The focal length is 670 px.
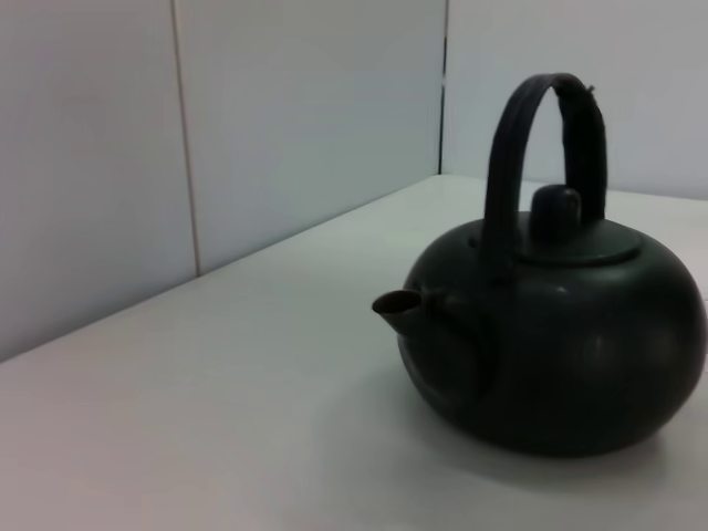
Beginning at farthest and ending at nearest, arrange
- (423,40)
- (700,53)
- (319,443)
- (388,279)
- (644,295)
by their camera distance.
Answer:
(423,40), (700,53), (388,279), (319,443), (644,295)

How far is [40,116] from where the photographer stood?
386 millimetres

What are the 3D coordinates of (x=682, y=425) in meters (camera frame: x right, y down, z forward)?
(0.154, 0.073, 0.313)

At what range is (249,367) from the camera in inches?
14.75

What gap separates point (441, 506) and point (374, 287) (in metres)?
0.231

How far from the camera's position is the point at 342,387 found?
352 millimetres

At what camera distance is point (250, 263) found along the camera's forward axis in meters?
0.534

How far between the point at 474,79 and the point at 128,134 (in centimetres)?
46.3

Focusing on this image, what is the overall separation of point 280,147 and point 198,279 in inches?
5.39

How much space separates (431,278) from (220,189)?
10.51 inches

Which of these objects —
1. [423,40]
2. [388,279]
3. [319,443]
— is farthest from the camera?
[423,40]

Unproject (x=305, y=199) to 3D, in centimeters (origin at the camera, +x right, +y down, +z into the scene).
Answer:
(-3.7, -6.2, 60.9)

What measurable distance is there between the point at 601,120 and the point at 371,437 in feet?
0.599

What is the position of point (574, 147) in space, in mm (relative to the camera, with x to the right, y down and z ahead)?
(109, -58, 324)

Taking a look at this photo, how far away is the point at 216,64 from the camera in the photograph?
488 mm

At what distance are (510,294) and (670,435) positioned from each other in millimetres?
112

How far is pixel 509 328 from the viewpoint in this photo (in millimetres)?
260

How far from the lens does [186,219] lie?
1.613 feet

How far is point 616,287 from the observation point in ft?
0.871

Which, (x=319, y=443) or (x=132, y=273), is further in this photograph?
(x=132, y=273)

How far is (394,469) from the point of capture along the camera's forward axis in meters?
0.288

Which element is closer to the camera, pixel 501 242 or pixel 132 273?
pixel 501 242

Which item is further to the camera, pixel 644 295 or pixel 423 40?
pixel 423 40
